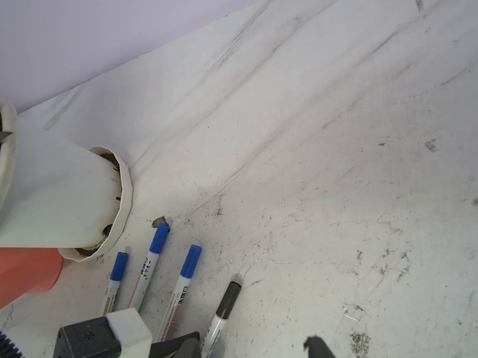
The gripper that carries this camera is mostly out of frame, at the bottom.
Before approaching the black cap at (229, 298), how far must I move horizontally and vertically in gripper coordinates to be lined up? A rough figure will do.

left: 2 cm, then down: 10 cm

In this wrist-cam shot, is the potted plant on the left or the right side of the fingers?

left

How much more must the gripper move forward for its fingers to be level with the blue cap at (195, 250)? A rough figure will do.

17 cm

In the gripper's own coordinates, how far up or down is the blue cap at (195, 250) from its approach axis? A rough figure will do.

down: 7 cm

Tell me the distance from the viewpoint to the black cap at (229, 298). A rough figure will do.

25 cm

